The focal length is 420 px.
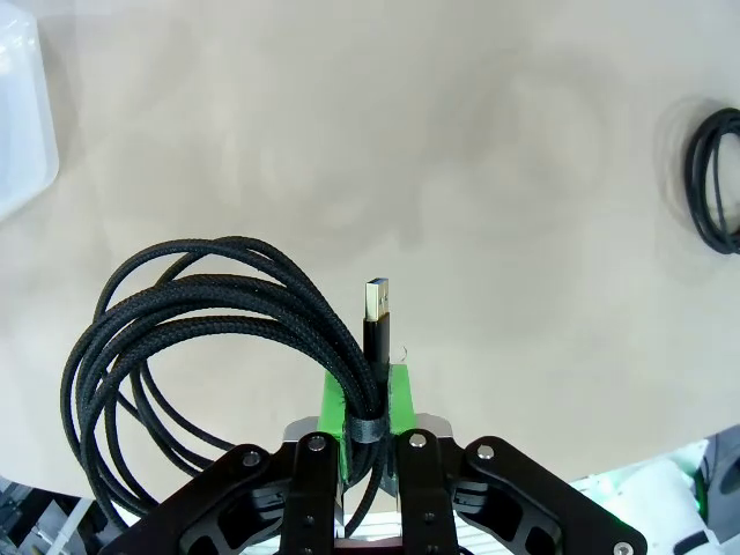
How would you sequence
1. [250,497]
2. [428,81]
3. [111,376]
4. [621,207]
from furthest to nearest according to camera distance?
[621,207], [428,81], [111,376], [250,497]

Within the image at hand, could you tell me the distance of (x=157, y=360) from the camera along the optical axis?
0.325 meters

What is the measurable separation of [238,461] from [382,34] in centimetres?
26.0

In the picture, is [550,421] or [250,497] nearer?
[250,497]

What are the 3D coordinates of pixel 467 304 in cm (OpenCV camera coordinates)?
(7.2, 1.4, 30.1)

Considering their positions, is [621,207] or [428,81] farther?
[621,207]

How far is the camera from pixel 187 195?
0.281m

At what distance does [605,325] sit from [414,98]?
0.229 metres

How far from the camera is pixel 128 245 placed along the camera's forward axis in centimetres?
29.4

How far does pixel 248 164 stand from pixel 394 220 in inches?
4.28

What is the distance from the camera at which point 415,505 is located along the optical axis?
8.2 cm

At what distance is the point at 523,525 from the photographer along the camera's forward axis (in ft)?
0.282

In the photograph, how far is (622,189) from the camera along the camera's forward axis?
269 mm

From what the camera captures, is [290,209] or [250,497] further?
[290,209]

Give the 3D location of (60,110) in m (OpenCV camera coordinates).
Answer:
(-0.256, -0.145, 0.259)

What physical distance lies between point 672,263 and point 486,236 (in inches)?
6.73

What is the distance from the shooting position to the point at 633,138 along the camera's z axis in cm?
25.6

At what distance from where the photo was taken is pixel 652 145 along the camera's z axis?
0.256 meters

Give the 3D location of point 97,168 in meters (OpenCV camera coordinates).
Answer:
(-0.214, -0.092, 0.274)

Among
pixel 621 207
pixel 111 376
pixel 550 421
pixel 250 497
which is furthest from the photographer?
pixel 550 421

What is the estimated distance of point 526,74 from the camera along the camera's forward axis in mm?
247

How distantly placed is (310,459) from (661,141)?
0.326 meters

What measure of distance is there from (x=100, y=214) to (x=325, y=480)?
0.302 m
